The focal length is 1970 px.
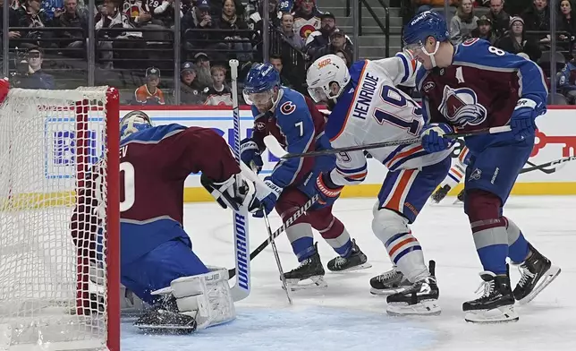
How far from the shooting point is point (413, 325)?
21.2 feet

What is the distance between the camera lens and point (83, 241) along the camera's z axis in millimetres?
5812

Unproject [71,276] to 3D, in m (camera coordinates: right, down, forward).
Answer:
(-0.65, 0.30, 5.90)

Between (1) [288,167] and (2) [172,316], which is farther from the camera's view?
(1) [288,167]

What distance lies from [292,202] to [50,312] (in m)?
2.73

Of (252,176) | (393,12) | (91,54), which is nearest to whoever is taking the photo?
(252,176)

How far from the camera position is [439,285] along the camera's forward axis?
8.03 metres

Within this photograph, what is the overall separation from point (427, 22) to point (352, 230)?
5.10 m

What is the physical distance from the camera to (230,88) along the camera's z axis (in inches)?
595

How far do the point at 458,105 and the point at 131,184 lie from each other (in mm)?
1205

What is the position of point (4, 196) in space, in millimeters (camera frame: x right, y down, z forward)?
(-832, 62, 5773)

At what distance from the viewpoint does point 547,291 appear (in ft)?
25.1

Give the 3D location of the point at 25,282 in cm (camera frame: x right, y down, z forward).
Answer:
(-78, 32, 582)

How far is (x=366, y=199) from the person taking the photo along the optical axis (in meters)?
15.2

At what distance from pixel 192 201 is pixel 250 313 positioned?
7813 millimetres

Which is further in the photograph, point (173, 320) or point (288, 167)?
point (288, 167)

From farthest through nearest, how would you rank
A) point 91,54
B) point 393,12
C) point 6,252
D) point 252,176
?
point 393,12
point 91,54
point 252,176
point 6,252

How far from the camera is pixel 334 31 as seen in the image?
16141 mm

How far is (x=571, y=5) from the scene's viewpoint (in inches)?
650

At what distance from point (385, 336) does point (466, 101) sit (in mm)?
986

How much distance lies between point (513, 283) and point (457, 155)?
713 centimetres

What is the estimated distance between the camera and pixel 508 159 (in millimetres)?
6586

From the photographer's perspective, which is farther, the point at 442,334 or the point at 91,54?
the point at 91,54
